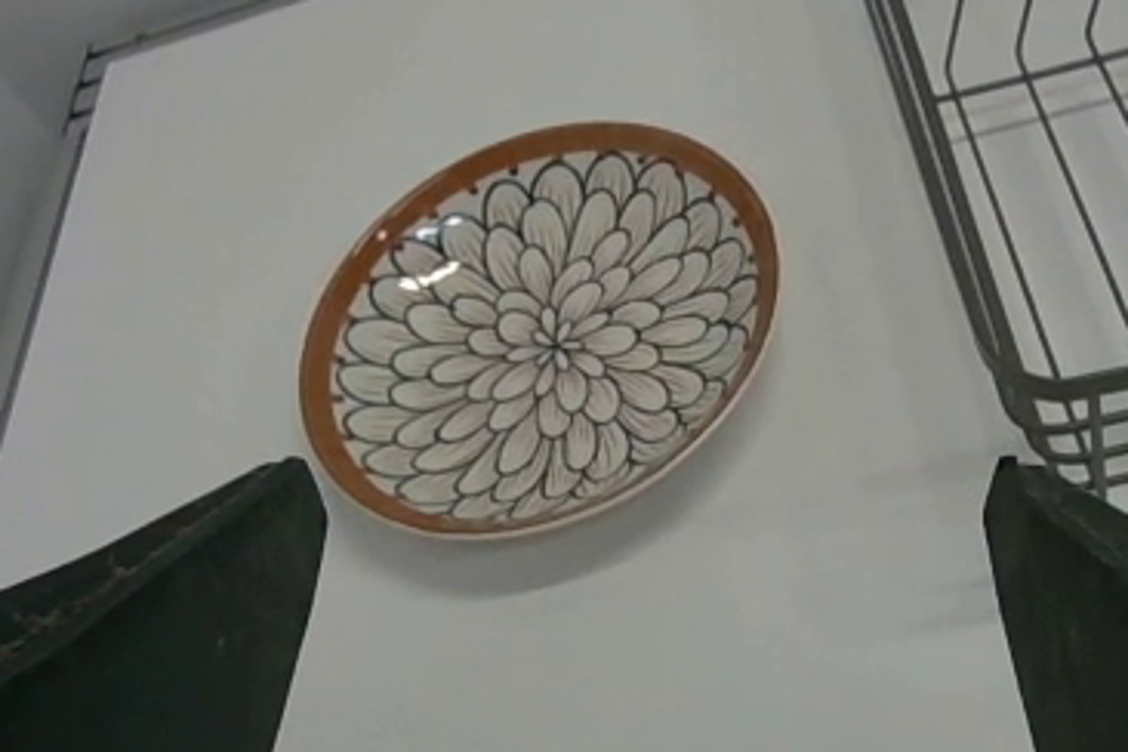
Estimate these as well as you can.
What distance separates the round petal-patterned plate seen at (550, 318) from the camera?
The round petal-patterned plate seen at (550, 318) lies at roughly 520 mm from the camera.
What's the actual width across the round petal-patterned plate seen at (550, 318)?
The width across the round petal-patterned plate seen at (550, 318) works out to 203 mm.
